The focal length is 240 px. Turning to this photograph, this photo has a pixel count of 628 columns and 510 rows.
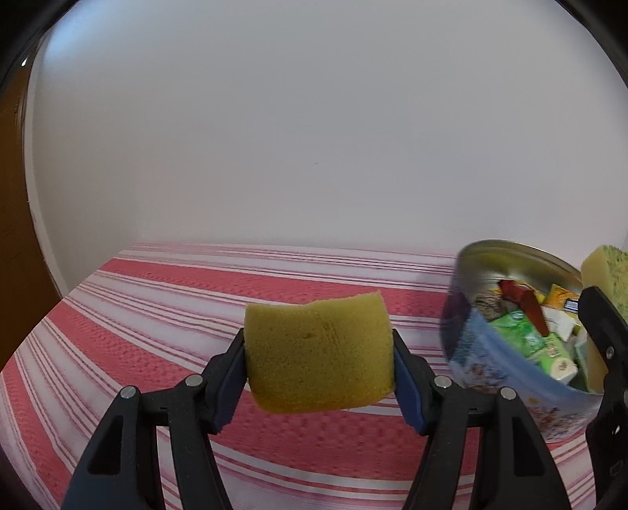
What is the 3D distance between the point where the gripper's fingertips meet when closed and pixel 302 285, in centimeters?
17.4

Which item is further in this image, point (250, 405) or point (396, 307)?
point (396, 307)

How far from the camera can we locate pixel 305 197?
36.2 cm

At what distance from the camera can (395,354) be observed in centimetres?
9.4

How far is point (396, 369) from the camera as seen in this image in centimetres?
9.0

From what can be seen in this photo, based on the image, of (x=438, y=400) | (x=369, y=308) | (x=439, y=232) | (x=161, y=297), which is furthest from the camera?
(x=439, y=232)

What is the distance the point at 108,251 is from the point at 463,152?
892 millimetres

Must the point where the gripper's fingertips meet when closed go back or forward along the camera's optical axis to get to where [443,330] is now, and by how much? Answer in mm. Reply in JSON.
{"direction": "forward", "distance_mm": 70}

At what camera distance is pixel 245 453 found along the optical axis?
0.405 ft

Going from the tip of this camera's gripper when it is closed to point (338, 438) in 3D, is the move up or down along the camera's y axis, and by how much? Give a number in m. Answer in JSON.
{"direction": "down", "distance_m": 0.084}

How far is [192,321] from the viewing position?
0.813 feet

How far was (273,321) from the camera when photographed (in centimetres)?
10.0

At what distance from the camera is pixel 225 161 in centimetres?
35.4

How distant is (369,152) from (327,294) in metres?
0.20

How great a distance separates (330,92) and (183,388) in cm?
35.2

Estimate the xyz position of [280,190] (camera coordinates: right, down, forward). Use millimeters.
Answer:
(-47, -115, 364)

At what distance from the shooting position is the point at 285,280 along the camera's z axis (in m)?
0.32

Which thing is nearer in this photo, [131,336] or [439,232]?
[131,336]

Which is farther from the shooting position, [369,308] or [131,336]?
[131,336]

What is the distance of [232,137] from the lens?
13.03 inches

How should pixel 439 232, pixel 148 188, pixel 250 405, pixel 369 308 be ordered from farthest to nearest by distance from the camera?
1. pixel 148 188
2. pixel 439 232
3. pixel 250 405
4. pixel 369 308

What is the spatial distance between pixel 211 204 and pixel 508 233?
20.83 inches

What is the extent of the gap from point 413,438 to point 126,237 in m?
0.69

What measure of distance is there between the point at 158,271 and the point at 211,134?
0.802 ft

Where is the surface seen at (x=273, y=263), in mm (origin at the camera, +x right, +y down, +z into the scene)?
(-55, -1, 354)

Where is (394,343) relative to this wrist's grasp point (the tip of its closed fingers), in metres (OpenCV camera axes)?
(0.037, 0.000, -0.033)

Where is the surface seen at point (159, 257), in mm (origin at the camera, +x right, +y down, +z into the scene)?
(-285, -12, 395)
